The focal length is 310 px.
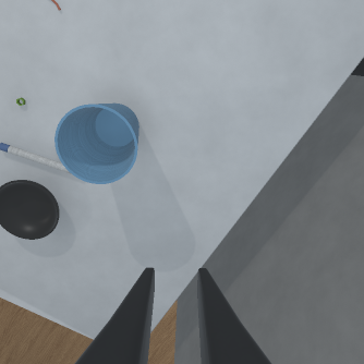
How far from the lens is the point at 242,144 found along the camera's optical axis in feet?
1.438

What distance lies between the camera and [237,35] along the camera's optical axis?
15.10 inches

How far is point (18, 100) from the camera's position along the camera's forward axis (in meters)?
0.420

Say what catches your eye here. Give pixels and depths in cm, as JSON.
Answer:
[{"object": "pen", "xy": [31, 157], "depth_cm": 44.2}, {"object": "cup", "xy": [98, 142], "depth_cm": 42.7}, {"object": "bowl", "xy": [26, 209], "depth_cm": 48.2}]

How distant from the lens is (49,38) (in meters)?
0.390

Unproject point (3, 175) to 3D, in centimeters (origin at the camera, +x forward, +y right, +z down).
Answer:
(46.5, -26.7, -1.0)

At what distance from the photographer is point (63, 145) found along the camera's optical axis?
0.351m

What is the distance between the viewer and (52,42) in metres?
0.392

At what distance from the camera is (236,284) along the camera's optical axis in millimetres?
595

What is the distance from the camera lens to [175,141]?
0.439 meters
